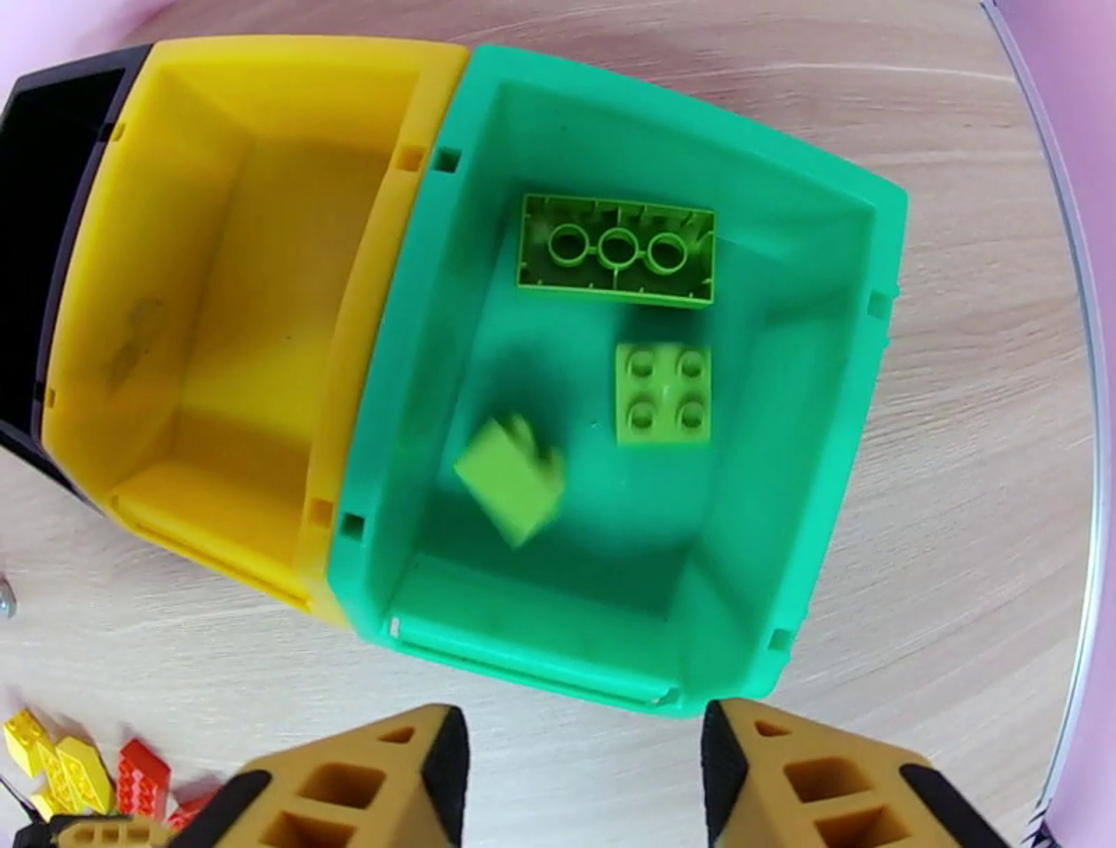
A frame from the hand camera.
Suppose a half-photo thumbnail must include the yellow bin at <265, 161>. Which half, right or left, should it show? Left.
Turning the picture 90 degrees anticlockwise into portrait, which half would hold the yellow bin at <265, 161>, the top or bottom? Bottom.
